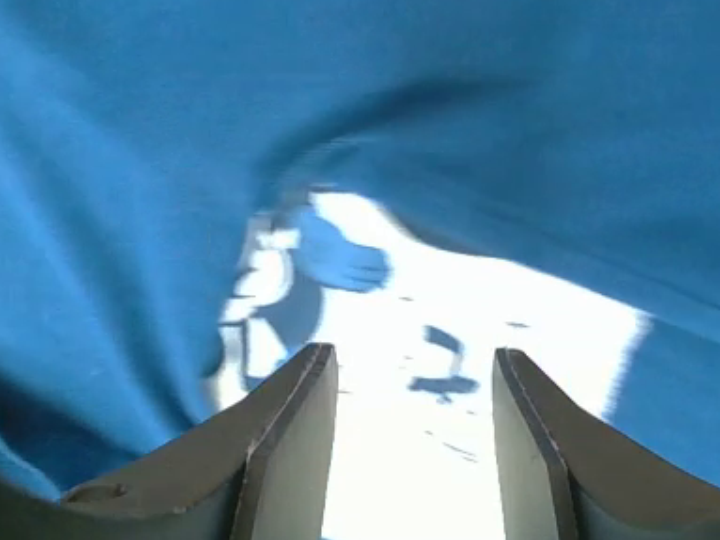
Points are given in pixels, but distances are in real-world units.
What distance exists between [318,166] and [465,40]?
4.9cm

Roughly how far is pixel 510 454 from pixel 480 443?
101mm

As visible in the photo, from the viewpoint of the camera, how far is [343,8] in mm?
170

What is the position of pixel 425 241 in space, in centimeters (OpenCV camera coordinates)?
(1.7, -0.7, 19.1)

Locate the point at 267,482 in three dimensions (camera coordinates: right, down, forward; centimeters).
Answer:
(-1.0, 2.4, 8.5)

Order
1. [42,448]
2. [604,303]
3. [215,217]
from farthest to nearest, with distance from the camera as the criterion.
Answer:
[42,448] > [215,217] > [604,303]

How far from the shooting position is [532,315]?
0.625 ft

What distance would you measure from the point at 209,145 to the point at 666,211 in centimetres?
11.6

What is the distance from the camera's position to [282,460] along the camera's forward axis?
9.4 cm

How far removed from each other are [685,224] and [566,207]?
0.092 ft

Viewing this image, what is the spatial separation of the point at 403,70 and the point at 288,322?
8.0 cm

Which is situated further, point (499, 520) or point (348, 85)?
point (499, 520)

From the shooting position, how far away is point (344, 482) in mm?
232

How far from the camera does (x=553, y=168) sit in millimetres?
172

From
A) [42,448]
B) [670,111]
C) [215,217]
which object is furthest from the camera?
[42,448]

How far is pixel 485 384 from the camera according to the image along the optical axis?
0.203 metres

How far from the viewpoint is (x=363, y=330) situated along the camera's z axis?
0.208m

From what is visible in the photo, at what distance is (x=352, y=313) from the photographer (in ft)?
0.677

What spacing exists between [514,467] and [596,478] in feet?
0.107

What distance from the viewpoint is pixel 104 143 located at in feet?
0.667

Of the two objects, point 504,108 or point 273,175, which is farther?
point 273,175

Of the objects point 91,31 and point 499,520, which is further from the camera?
point 499,520

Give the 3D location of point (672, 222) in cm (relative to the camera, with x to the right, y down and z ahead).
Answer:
(7.4, -1.1, 16.9)
